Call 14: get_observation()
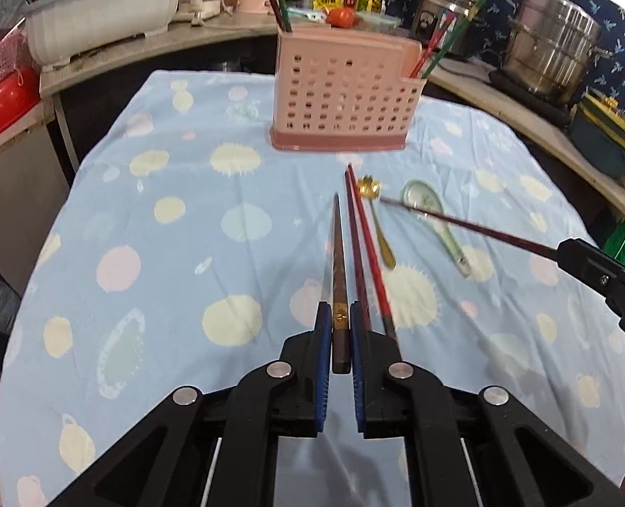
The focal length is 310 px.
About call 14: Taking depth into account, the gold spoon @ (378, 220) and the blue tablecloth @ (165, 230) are 20.7 cm apart.
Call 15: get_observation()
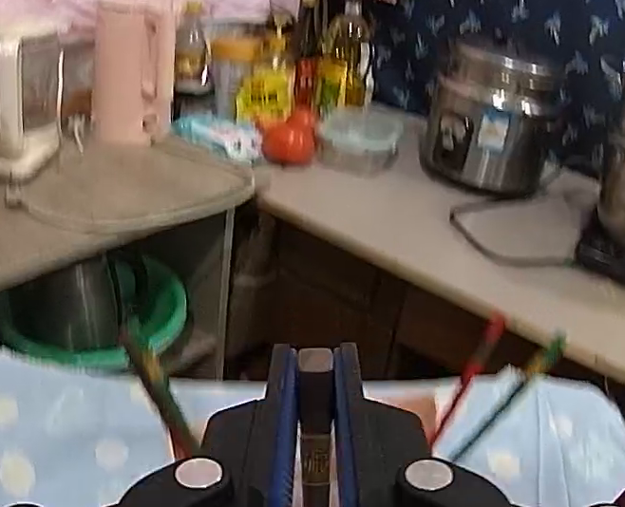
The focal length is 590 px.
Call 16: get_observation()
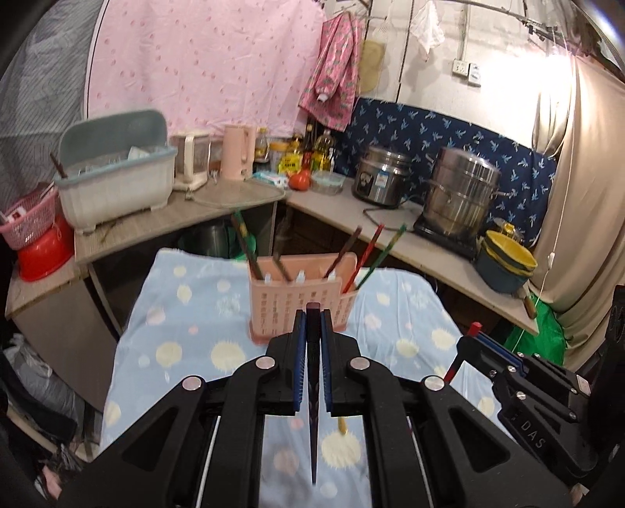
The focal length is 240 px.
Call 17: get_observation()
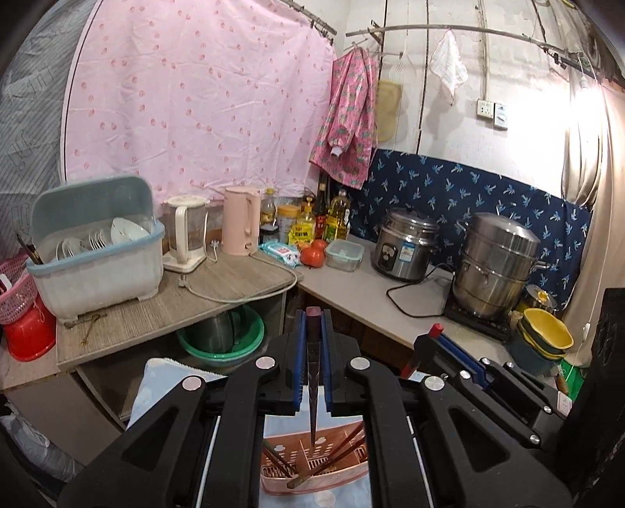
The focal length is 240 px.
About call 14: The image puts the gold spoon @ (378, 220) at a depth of 30.5 cm.
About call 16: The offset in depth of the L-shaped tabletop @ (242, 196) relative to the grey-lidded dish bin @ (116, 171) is 36.9 cm.
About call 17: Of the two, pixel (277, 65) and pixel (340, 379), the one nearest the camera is pixel (340, 379).
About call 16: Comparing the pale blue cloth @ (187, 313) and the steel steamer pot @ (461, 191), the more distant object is the steel steamer pot.
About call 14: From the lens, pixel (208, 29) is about 57.9 cm away.
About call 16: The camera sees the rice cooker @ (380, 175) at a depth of 97.7 cm.
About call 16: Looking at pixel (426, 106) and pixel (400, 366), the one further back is pixel (426, 106).
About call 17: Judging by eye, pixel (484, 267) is 60.2 cm from the camera.
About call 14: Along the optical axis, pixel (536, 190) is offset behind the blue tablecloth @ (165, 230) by 12.0 cm.
